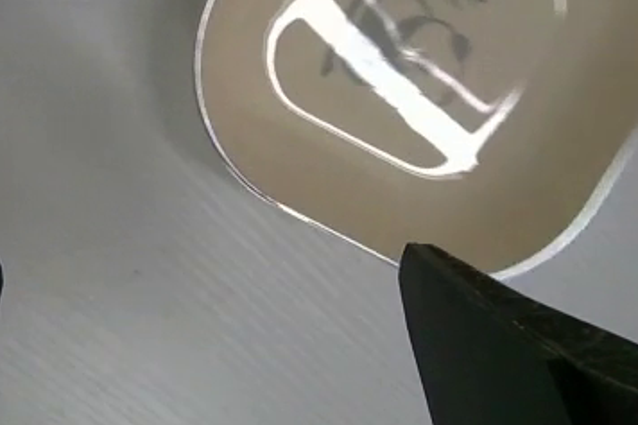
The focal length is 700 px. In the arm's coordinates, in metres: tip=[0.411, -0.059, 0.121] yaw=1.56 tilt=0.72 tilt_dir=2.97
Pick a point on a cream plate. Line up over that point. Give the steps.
Cream plate: pixel (447, 27)
Spot straight below the gripper: (167, 178)
Offset right in the picture ≈ 0.097 m
Offset up in the picture ≈ 0.051 m
Picture right, in the arm's axes = (cos(yaw), sin(yaw)) = (cos(1.56), sin(1.56)) = (0.011, 1.000)
Picture up, in the arm's axes = (-sin(yaw), cos(yaw)) = (-1.000, 0.011)
Move = offset right × picture right + offset up × picture up = 0.097 × (0.011, 1.000) + 0.051 × (-1.000, 0.011) = (-0.050, 0.098) m
New position = tip + move = (0.411, -0.059) + (-0.050, 0.098) = (0.361, 0.039) m
Length of the move = √((-0.050)² + 0.098²) = 0.110 m
Lined up to begin with (within 0.02 m)? 0.110 ≥ 0.02, so no
